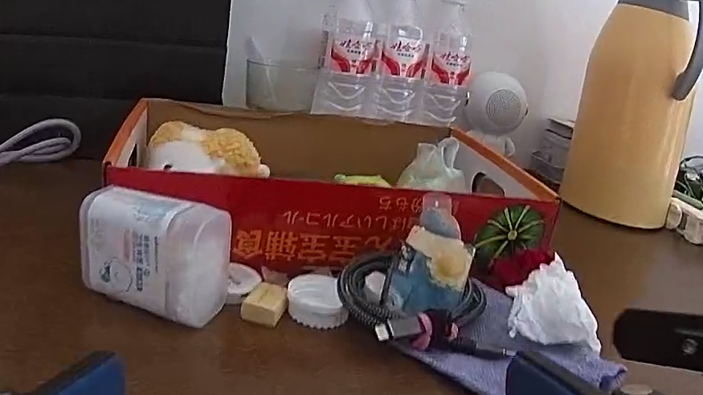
Operator: Tap the yellow block @ 263,303 on its left side, camera view. Does the yellow block @ 263,303 end up closer or farther, relative to the purple cloth pouch?
[A] farther
[B] closer
Robot: B
Operator: Once the picture is given a quarter turn to the left, is the white cap @ 314,300 positioned higher or lower than the yellow thermos jug?
[A] lower
[B] higher
Robot: A
Operator: If y counts upward from the bottom of the image, does min(y of the yellow block @ 263,303, y of the yellow thermos jug) equal the y of the yellow block @ 263,303?
[A] no
[B] yes
Robot: B
Operator: Which way does the purple cloth pouch travel if it's shoved outward, away from the photo's middle, left or right?
[A] right
[B] left
Robot: A
Operator: If fog creeps into the image from the top edge, which of the yellow thermos jug or the yellow block @ 263,303 is swallowed first?
[A] the yellow thermos jug
[B] the yellow block
Robot: A
Operator: From the viewpoint of someone standing in front of the camera but facing toward the lens, on which side, left or right, does the yellow plush toy sit relative to the white cap @ 314,300?
[A] left
[B] right
Robot: B
